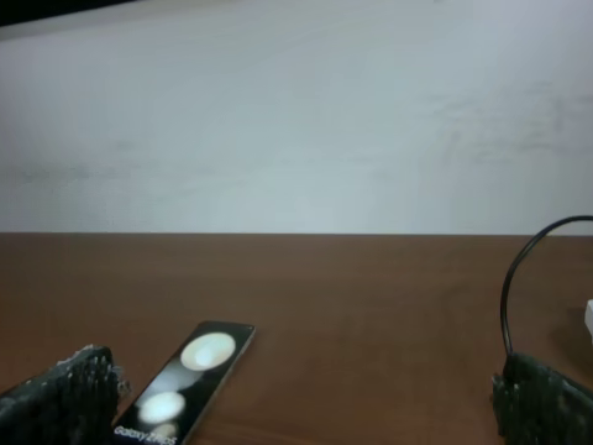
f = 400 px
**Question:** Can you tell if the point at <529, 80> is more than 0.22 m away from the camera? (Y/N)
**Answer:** Y

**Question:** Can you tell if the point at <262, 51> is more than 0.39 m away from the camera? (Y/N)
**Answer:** Y

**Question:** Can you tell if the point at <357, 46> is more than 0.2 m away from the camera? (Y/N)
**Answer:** Y

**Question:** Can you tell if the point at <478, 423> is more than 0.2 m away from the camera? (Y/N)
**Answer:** Y

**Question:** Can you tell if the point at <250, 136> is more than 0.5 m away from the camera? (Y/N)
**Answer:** Y

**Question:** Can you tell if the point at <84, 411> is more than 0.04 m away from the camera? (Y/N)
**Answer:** Y

